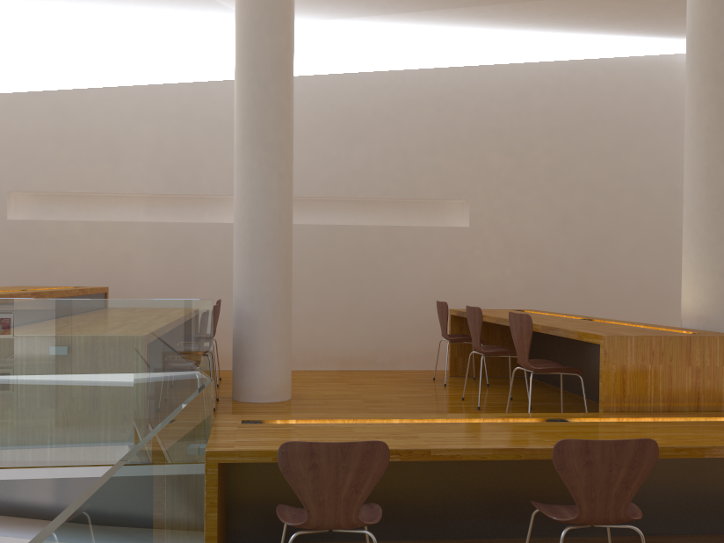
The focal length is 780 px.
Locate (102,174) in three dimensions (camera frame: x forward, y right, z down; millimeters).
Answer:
(7124, -2398, -897)

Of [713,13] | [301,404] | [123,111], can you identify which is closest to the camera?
[713,13]

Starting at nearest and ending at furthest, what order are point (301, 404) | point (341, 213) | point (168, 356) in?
1. point (168, 356)
2. point (301, 404)
3. point (341, 213)

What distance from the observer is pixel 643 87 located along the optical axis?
7.80 m

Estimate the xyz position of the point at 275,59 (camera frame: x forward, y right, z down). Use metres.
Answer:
(5.46, -0.61, -1.48)

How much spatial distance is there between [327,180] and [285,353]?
2.38m

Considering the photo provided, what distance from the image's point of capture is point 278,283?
5.47m

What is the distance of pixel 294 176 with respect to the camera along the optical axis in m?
7.36

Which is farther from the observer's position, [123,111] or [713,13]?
[123,111]

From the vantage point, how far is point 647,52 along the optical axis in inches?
312

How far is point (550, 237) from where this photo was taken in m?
7.67

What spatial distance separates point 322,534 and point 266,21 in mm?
3506

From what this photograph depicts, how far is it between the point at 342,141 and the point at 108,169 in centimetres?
219

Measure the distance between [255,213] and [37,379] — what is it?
227 centimetres

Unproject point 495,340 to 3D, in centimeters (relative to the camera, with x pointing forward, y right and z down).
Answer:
(706, 120, 62)

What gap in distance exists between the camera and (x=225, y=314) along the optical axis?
23.8 ft

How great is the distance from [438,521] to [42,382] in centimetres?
197

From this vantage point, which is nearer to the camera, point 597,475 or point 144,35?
point 597,475

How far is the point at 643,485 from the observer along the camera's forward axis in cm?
387

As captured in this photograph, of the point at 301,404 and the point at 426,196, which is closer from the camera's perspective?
the point at 301,404

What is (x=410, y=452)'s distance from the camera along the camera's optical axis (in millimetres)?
2979

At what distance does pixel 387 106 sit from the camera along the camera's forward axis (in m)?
7.47

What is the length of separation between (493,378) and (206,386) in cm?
404
